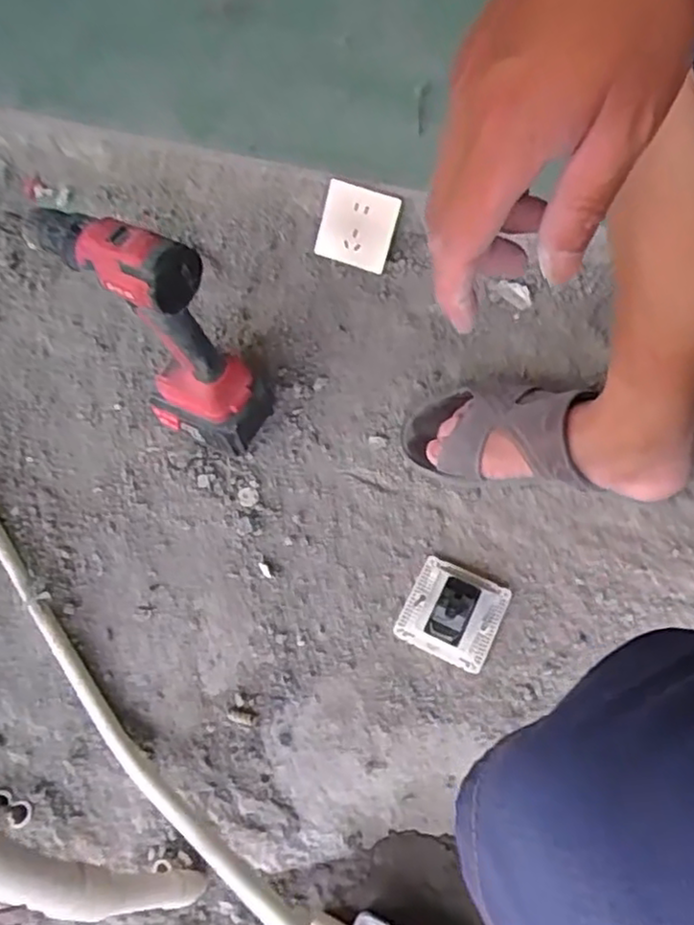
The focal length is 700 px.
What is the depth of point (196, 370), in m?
0.605
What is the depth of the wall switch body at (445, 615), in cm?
62.3
